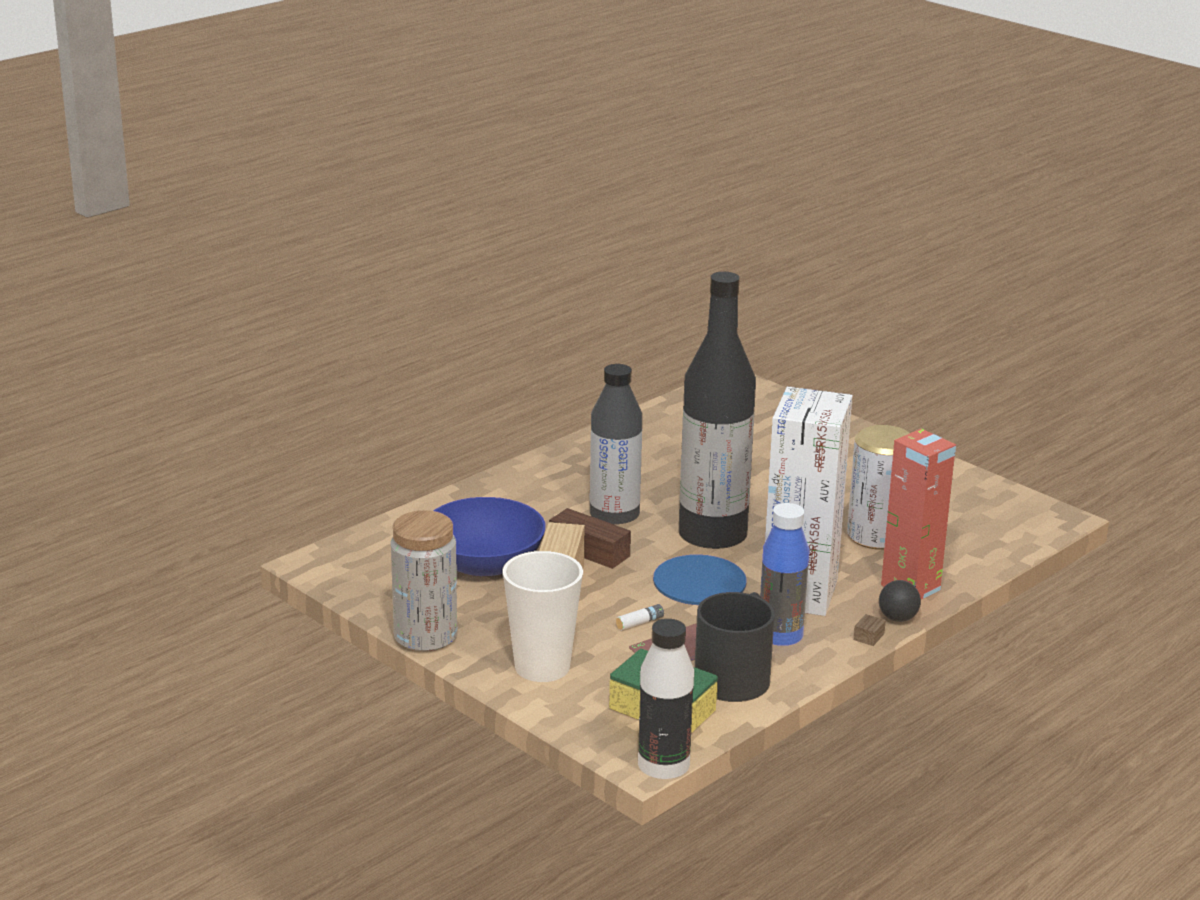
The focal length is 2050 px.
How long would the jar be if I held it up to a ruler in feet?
0.5
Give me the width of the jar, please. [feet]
0.2
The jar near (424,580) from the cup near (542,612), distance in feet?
0.4
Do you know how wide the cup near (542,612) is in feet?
0.2
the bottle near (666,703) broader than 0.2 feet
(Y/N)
N
